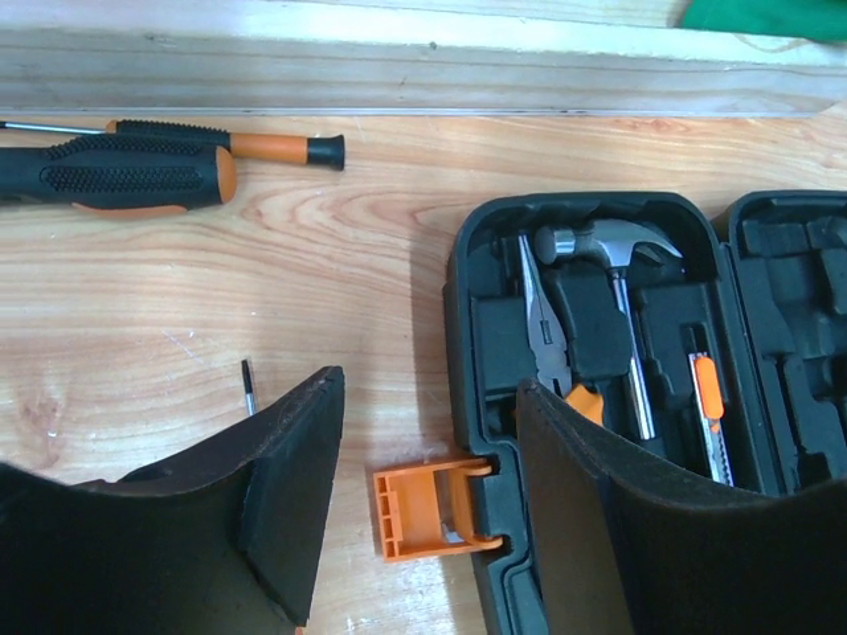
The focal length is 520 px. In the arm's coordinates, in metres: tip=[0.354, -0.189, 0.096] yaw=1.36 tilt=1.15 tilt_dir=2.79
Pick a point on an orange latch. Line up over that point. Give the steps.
Orange latch: at (418, 528)
Spot straight below the gripper: (375, 408)
Offset right in the image: about 0.020 m
Offset up in the image: about -0.049 m
Image right, in the arm's axes = (cos(yaw), sin(yaw)) = (cos(1.36), sin(1.36)) = (0.209, 0.978)
Image up, in the arm's axes = (-sin(yaw), cos(yaw)) = (-0.978, 0.209)
Move = offset right * image right + offset up * image up = 0.020 * (0.209, 0.978) + (-0.049) * (-0.978, 0.209) = (0.052, 0.009) m
Target = tip + move = (0.354, -0.189) + (0.052, 0.009) = (0.406, -0.180) m
Distance to move = sqrt(0.052^2 + 0.009^2) = 0.053 m
Lined up before moving (within 0.02 m)? 0.053 >= 0.02, so no
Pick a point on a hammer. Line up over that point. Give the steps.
Hammer: at (610, 244)
Spot straight below the gripper: (375, 408)
Offset right in the image: about 0.102 m
Offset up in the image: about 0.080 m
Image right, in the arm's axes = (cos(yaw), sin(yaw)) = (cos(1.36), sin(1.36)) = (0.209, 0.978)
Image up, in the arm's axes = (-sin(yaw), cos(yaw)) = (-0.978, 0.209)
Move = offset right * image right + offset up * image up = 0.102 * (0.209, 0.978) + 0.080 * (-0.978, 0.209) = (-0.057, 0.116) m
Target = tip + move = (0.354, -0.189) + (-0.057, 0.116) = (0.297, -0.073) m
Distance to move = sqrt((-0.057)^2 + 0.116^2) = 0.129 m
Lined up before moving (within 0.02 m)? 0.129 >= 0.02, so no
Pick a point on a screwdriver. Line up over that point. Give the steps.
Screwdriver: at (113, 175)
Spot straight below the gripper: (375, 408)
Offset right in the image: about -0.107 m
Offset up in the image: about 0.075 m
Image right, in the arm's axes = (cos(yaw), sin(yaw)) = (cos(1.36), sin(1.36)) = (0.209, 0.978)
Image up, in the arm's axes = (-sin(yaw), cos(yaw)) = (-0.978, 0.209)
Move = offset right * image right + offset up * image up = -0.107 * (0.209, 0.978) + 0.075 * (-0.978, 0.209) = (-0.096, -0.089) m
Target = tip + move = (0.354, -0.189) + (-0.096, -0.089) = (0.258, -0.278) m
Distance to move = sqrt((-0.096)^2 + (-0.089)^2) = 0.131 m
Lined up before moving (within 0.02 m)? 0.131 >= 0.02, so no
